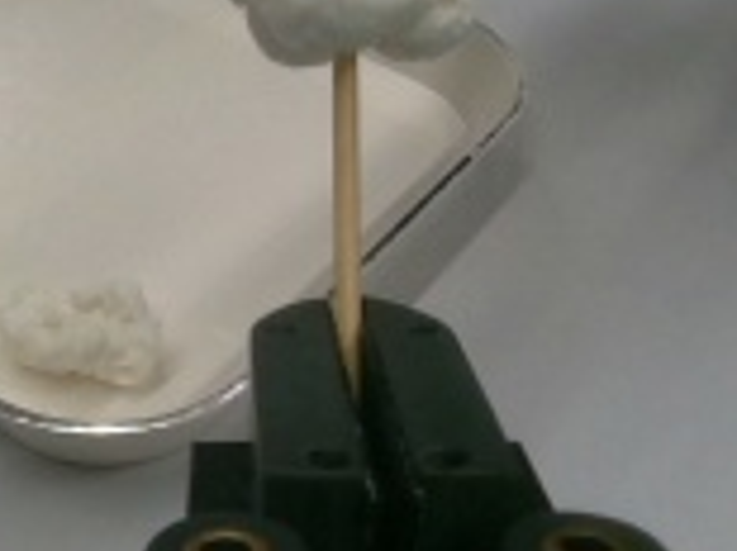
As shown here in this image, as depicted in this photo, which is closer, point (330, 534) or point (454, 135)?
point (330, 534)

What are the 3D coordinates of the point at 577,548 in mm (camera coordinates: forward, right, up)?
(70, 14, -18)

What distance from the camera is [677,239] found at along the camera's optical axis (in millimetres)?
231

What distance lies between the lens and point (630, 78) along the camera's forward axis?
0.907 feet

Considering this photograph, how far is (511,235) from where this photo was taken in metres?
0.223

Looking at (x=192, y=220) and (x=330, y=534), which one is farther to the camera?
(x=192, y=220)

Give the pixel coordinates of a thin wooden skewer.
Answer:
(344, 211)

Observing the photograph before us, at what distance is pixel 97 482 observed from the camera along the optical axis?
161 millimetres

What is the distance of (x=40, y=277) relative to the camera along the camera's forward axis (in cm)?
18.7

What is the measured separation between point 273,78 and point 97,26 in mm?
46

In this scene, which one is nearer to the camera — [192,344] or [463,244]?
[192,344]

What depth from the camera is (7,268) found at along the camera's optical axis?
187 millimetres

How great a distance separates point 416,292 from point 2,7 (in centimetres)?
12.9

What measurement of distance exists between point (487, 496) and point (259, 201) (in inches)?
5.74

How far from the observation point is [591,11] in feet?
0.978

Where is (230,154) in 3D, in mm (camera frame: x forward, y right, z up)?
(223, -30, 26)

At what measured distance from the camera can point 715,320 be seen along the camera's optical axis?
215mm

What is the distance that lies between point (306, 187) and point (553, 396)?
0.067 metres
